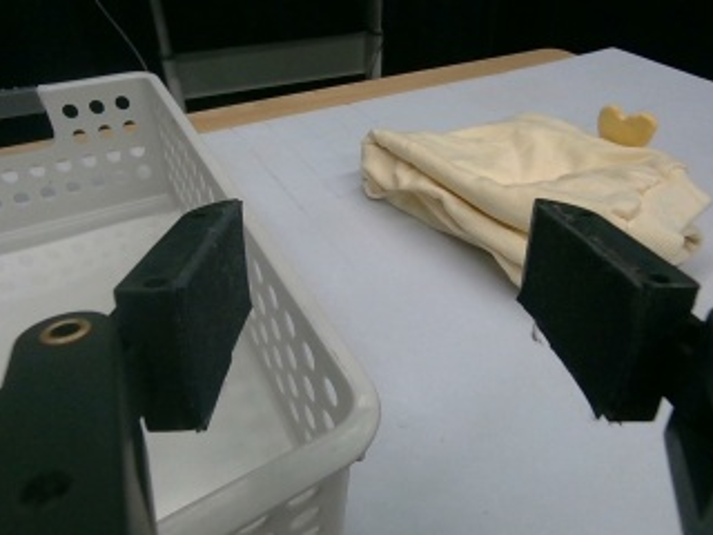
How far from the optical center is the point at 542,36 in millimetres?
1322

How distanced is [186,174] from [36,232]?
11.8 cm

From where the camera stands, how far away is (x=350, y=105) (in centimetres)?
47.6

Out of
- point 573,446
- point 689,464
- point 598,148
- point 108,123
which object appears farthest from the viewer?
point 598,148

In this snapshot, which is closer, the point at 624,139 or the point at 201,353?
the point at 201,353

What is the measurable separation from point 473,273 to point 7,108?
28.4 centimetres

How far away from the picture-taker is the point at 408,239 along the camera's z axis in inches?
12.12

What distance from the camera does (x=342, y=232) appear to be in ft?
1.025

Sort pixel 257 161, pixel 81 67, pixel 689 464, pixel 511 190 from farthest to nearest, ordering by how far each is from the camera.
pixel 81 67 > pixel 257 161 > pixel 511 190 > pixel 689 464

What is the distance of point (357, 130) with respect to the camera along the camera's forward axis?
43.5 cm

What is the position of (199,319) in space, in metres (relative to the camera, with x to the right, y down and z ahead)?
(-0.026, 0.009, 0.080)

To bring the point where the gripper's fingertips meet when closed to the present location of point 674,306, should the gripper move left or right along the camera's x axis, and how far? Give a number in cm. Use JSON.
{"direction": "right", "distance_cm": 4.3}

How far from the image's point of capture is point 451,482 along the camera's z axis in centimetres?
18.7

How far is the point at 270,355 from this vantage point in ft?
0.640

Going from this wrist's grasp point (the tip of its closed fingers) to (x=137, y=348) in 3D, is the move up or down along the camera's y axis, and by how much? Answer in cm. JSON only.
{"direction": "down", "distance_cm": 1.7}

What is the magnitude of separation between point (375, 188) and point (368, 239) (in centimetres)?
4.9

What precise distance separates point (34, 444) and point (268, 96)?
5.885 ft

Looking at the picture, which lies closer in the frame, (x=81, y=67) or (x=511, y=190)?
(x=511, y=190)

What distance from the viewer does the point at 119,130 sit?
1.010 feet

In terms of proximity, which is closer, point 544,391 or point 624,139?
point 544,391

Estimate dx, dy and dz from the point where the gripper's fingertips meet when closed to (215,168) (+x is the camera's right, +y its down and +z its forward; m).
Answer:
(-0.067, -0.038, 0.100)

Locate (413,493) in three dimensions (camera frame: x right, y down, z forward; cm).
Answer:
(2.2, 8.6, 18.4)

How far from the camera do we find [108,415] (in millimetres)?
57

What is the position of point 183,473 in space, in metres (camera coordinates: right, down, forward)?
(-0.067, 0.080, 0.188)

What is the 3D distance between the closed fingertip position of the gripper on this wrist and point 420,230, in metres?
0.213

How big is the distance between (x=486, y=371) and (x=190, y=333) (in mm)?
179
